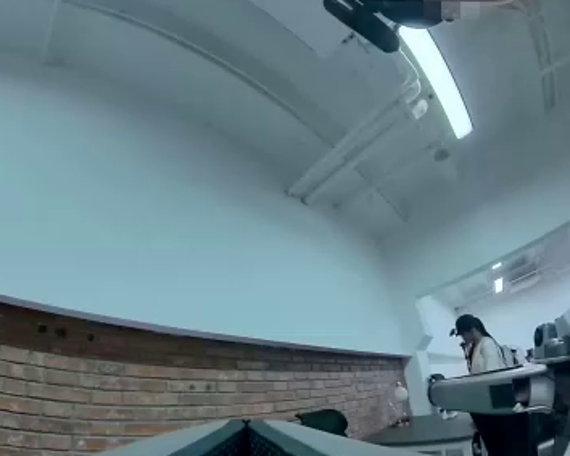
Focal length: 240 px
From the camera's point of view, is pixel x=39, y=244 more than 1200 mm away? no
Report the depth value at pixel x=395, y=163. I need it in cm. 300.3 cm
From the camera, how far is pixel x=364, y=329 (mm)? 2123 mm
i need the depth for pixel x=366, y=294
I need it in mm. 2561 mm
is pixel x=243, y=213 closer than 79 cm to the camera no
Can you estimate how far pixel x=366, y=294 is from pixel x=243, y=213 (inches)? 65.2 in
